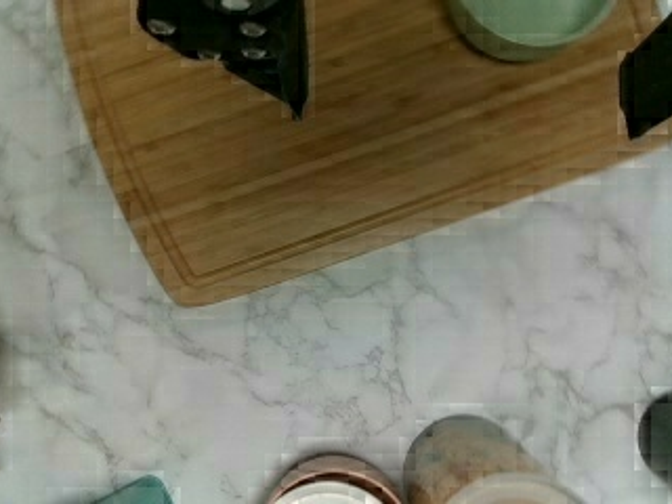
Would the point at (x=517, y=425) be more than 200 mm from the camera in this shot? Reply YES or NO. Answer: YES
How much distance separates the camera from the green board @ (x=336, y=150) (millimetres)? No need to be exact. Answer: No green board in view, so I can't say.
camera to the cutting board @ (x=351, y=158) distance pls
I need it in millimetres. No need to be exact. Answer: 483 mm
